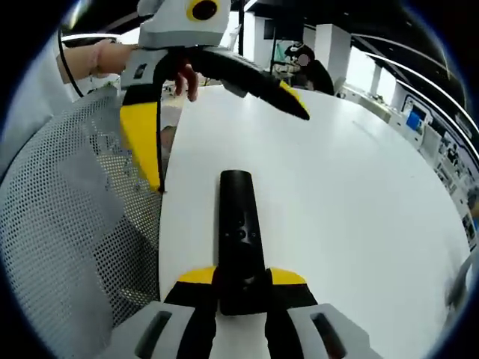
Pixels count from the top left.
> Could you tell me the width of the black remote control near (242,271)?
34 millimetres.
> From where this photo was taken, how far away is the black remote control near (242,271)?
107 millimetres.
